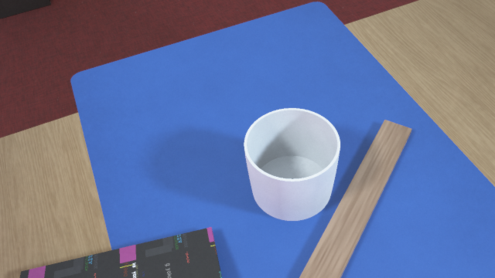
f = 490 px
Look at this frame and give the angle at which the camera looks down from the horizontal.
49 degrees
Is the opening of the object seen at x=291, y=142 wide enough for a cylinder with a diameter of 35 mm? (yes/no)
yes
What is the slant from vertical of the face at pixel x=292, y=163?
90 degrees
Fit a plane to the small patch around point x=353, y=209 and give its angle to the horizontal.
0 degrees
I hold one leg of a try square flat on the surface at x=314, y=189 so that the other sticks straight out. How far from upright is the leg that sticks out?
88 degrees
